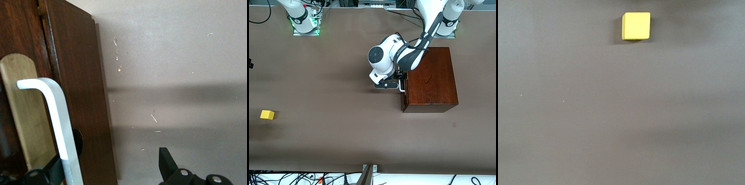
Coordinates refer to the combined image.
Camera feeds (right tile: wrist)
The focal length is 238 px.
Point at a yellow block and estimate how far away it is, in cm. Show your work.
Pixel: (637, 26)
Edge pixels: (635, 12), (635, 40)
Size in pixels = 40 - 12 = 28 px
True size: about 5.3 cm
Distance = focal length * true size / size in pixels = 238 * 5.3 / 28 = 45.0 cm
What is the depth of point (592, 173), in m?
0.599
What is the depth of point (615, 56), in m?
0.532
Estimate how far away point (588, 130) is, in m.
0.572
